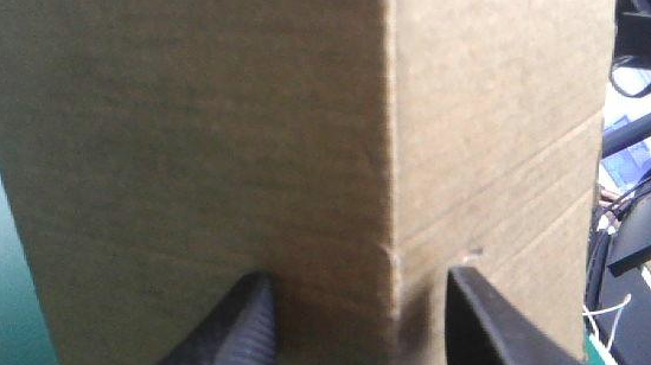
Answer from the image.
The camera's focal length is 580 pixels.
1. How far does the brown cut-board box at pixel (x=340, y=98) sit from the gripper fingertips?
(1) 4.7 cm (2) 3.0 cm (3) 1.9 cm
(1) 4.7 cm
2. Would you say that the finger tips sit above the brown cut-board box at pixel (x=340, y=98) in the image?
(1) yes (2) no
(2) no
